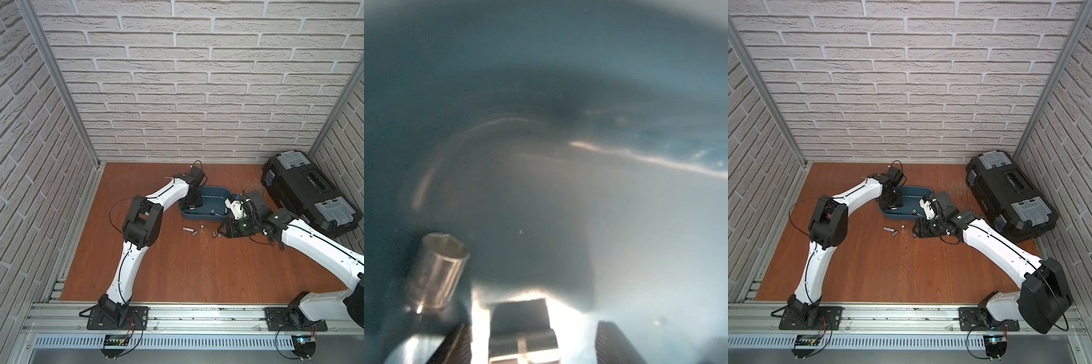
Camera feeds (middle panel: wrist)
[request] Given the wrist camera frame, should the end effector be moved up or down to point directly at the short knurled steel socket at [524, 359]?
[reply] down
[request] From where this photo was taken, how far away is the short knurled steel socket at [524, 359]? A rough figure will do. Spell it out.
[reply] ten centimetres
